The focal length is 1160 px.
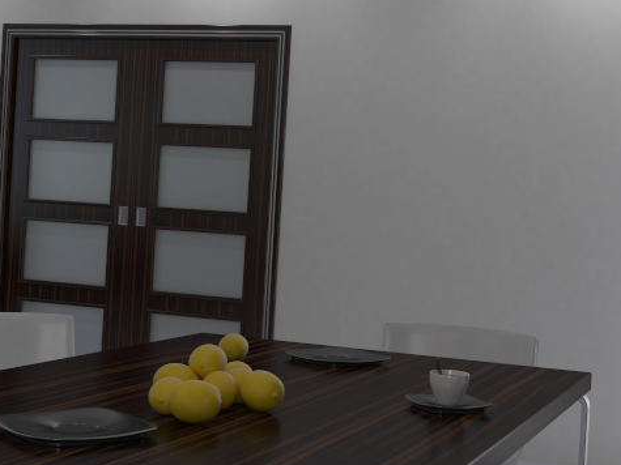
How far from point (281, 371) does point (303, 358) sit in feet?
0.52

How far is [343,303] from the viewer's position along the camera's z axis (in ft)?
19.1

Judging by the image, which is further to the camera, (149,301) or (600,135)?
(149,301)

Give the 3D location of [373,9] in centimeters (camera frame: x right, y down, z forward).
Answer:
(31, -111, 575)

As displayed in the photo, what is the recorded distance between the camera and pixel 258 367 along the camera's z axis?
2756mm

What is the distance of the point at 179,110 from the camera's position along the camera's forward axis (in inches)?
245

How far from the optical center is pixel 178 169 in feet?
20.4

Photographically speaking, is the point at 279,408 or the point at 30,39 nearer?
the point at 279,408

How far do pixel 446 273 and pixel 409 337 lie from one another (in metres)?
1.91

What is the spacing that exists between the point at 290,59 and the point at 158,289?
1.43 metres

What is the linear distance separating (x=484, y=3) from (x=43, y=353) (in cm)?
300

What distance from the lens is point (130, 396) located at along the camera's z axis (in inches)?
90.6

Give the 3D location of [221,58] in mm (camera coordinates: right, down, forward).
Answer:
(-462, -914, 6094)

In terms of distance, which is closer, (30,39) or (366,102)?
(366,102)

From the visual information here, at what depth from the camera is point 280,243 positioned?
595 centimetres

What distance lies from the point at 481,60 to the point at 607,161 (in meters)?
0.78

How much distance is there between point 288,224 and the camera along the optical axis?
5937 millimetres

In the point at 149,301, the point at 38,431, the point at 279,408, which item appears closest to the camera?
the point at 38,431

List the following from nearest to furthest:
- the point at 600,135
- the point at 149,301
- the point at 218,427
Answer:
the point at 218,427 → the point at 600,135 → the point at 149,301

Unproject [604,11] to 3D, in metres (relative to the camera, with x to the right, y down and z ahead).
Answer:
(1.37, -1.03, 5.30)

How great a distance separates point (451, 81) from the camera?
559 centimetres

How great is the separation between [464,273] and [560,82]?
3.34 feet

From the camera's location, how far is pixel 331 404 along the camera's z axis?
91.2 inches
